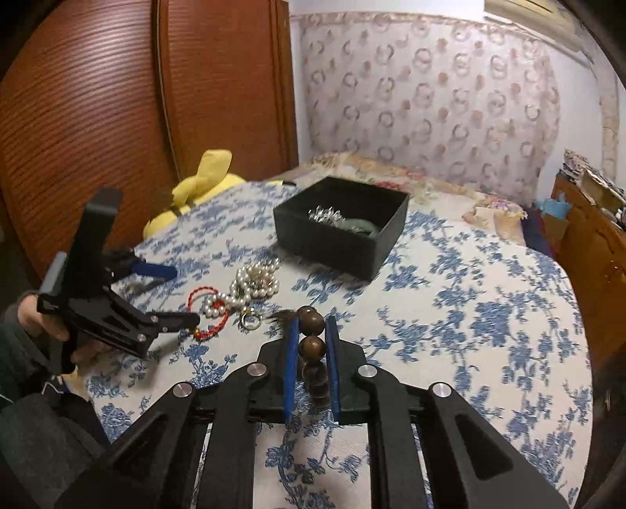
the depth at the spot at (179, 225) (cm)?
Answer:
38.7 centimeters
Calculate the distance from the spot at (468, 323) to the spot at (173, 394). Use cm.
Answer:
24.0 centimeters
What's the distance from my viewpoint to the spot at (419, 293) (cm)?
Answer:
23.3 centimeters
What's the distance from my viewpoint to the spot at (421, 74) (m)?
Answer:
1.322 meters
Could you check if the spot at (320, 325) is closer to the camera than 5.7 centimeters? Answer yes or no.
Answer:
no
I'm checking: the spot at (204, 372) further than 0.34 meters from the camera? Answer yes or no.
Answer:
no
